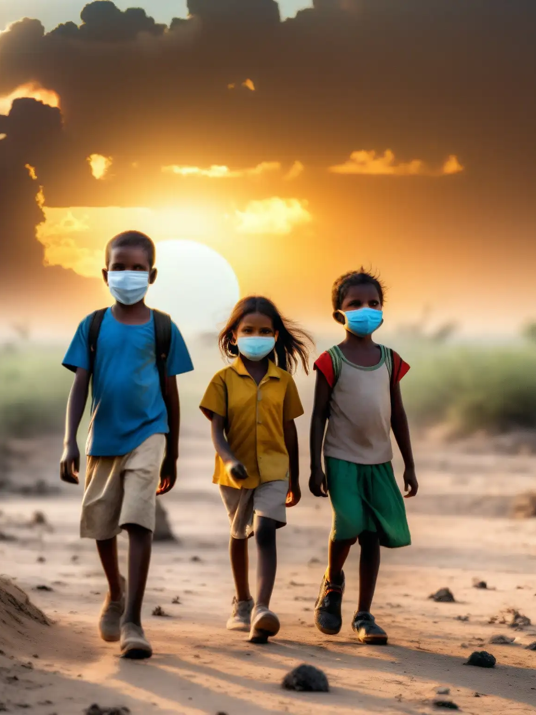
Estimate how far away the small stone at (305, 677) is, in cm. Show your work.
Edges: (281, 681), (328, 683)
Actual span: about 22.4 cm
Span in the image = sqrt((328 - 281)^2 + (683 - 681)^2) = 47 px
Focal length: about 1010 px
Depth = focal length * actual span / span in the image = 1010 * 22.4 / 47 = 481.4 cm
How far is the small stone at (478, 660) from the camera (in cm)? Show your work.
Edges: (468, 657), (495, 661)
Actual span: about 15.9 cm
Span in the image = sqrt((495 - 468)^2 + (661 - 657)^2) = 27 px
Depth = focal length * actual span / span in the image = 1010 * 15.9 / 27 = 594.8 cm
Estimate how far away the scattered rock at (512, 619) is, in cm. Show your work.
Edges: (491, 616), (531, 624)
Actual span: about 30.0 cm
Span in the image = sqrt((531 - 491)^2 + (624 - 616)^2) = 41 px
Depth = focal length * actual span / span in the image = 1010 * 30.0 / 41 = 739.0 cm
